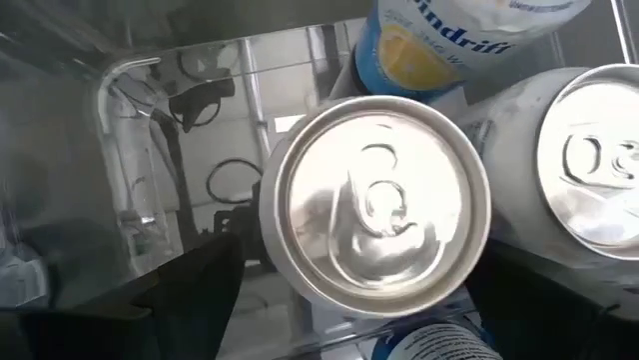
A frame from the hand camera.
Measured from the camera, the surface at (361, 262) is 0.09 meters away.
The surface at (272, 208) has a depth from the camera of 0.09 meters.
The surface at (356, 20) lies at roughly 0.22 meters from the camera.
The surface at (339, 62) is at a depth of 0.22 meters.
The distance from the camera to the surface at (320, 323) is 0.21 meters.
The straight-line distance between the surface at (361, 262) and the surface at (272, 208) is 0.03 meters.
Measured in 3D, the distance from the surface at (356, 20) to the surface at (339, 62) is 0.03 meters.
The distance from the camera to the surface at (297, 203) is 0.09 meters.
